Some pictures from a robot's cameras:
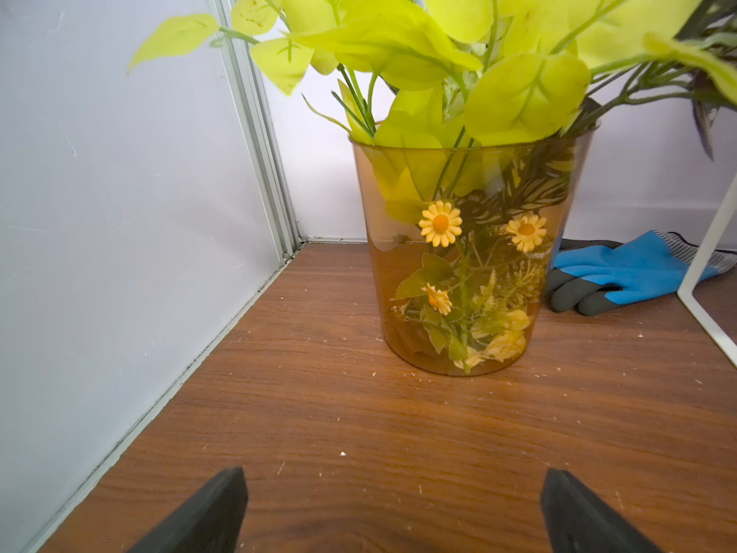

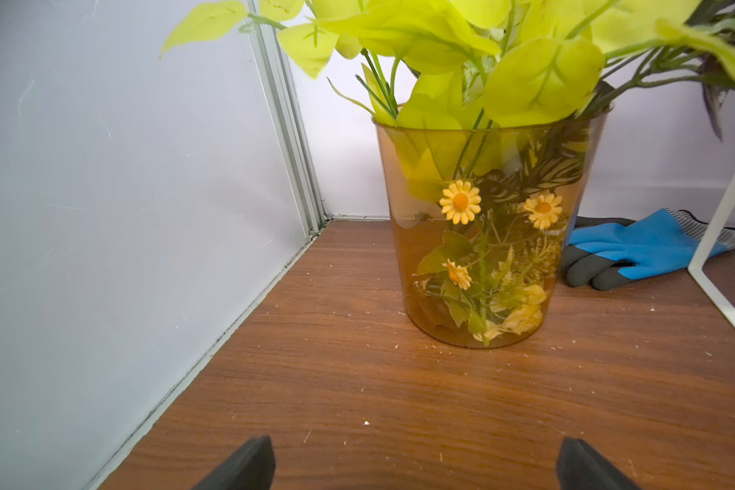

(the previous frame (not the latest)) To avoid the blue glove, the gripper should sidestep left.
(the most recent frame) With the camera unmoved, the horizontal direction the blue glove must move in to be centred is left.
